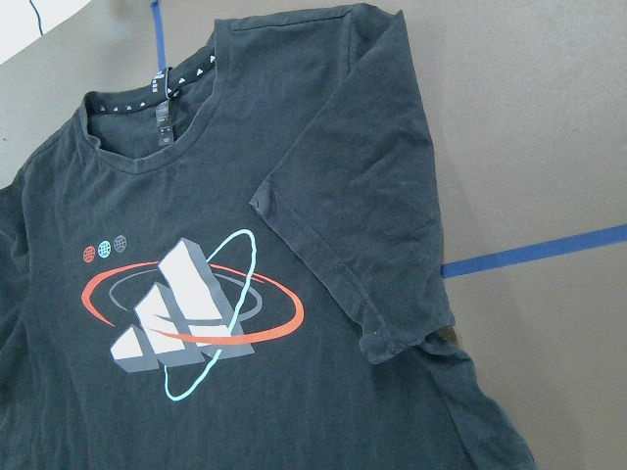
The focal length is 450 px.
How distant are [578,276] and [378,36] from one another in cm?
22.7

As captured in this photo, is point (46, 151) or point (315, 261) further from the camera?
point (46, 151)

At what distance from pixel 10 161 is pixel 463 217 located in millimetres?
546

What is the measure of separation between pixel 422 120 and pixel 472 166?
4.9 cm

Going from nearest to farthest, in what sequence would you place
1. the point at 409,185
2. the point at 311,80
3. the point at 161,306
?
the point at 409,185, the point at 311,80, the point at 161,306

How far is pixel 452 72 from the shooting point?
13.06 inches

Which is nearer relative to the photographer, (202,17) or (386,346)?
(386,346)

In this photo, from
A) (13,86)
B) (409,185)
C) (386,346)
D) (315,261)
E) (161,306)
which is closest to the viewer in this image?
(386,346)

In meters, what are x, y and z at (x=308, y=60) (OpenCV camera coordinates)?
(-0.006, -0.148, 0.387)

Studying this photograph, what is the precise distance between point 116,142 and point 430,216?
13.52 inches

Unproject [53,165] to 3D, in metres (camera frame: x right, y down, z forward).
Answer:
(-0.300, -0.078, 0.518)

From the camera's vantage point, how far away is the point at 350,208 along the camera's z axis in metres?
0.344

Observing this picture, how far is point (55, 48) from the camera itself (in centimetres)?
55.1

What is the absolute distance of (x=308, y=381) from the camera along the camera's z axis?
0.345 metres

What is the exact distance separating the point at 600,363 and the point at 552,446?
5.8 centimetres

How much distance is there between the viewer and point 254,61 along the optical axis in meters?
0.410

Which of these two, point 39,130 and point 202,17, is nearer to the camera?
point 202,17

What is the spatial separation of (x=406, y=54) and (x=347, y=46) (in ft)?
0.172

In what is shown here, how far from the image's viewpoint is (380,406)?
31.7 cm

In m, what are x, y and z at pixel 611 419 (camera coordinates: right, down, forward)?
(0.172, 0.108, 0.260)

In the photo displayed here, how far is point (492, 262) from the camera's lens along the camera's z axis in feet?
0.987

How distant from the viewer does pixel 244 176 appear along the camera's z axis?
0.400 meters

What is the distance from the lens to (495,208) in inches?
12.00
